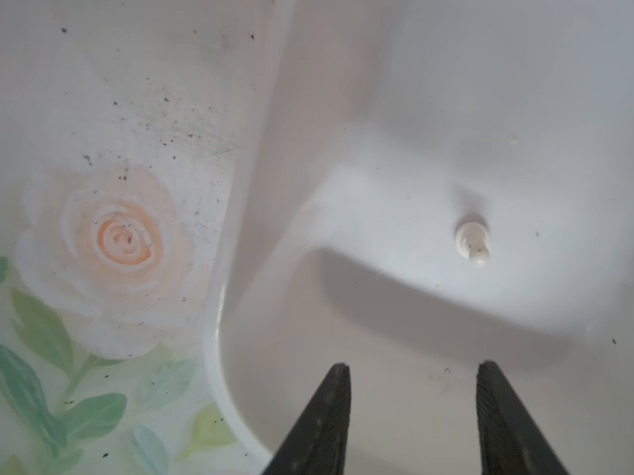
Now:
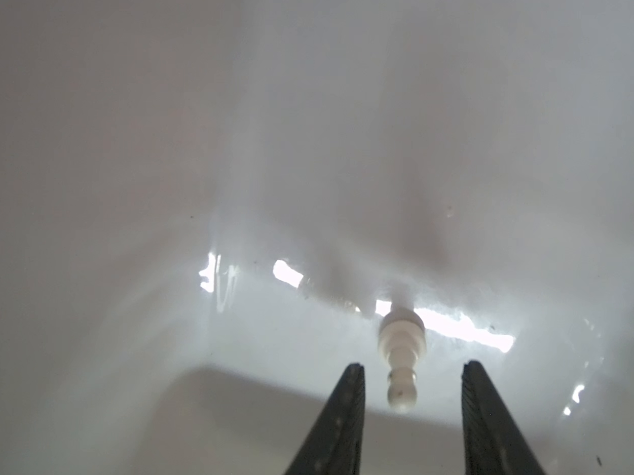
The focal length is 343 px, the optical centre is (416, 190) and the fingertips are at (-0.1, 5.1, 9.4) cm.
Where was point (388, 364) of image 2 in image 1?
[464, 245]
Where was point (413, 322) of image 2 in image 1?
[481, 223]
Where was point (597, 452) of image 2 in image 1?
[612, 335]
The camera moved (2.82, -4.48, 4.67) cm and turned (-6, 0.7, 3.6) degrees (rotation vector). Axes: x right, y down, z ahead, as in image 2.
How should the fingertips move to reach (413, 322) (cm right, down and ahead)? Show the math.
Same point in image 1: (481, 223)
Lens distortion: small
With the camera's turn undone = (481, 223) rotated by (6, -0.7, -3.6) degrees = (477, 183)
Shift in y = 183 - 322 = -139 px
Pixels from centre = 183 - 190 = -7 px
Depth = (focal length * move down - pixels from centre * move ahead) / shift = (343 * (-4.48) - (-7) * 4.67) / (-139) = (-1536.64 - (-32.69)) / (-139) = -1503.95 / (-139) = 10.8 cm
Right of the camera ~ -0.1 cm
Down from the camera ~ 3.9 cm
From the fingertips = (right, down, depth) - fingertips = (-0.1, 3.9, 10.8) - (-0.1, 5.1, 9.4) = (0.0, -1.2, 1.4) cm
Between the fingers? no
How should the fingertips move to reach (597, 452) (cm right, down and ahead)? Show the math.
Same point in image 1: (612, 335)
Lens distortion: small
With the camera's turn undone = (612, 335) rotated by (6, -0.7, -3.6) degrees = (607, 282)
Shift in y = 282 - 452 = -170 px
Pixels from centre = 282 - 190 = 92 px
Depth = (focal length * move down - pixels from centre * move ahead) / shift = (343 * (-4.48) - 92 * 4.67) / (-170) = (-1536.64 - 429.64) / (-170) = -1966.28 / (-170) = 11.6 cm
Right of the camera ~ 6.1 cm
Down from the camera ~ 8.3 cm
From the fingertips = (right, down, depth) - fingertips = (6.1, 8.3, 11.6) - (-0.1, 5.1, 9.4) = (6.2, 3.2, 2.2) cm
Between the fingers? no
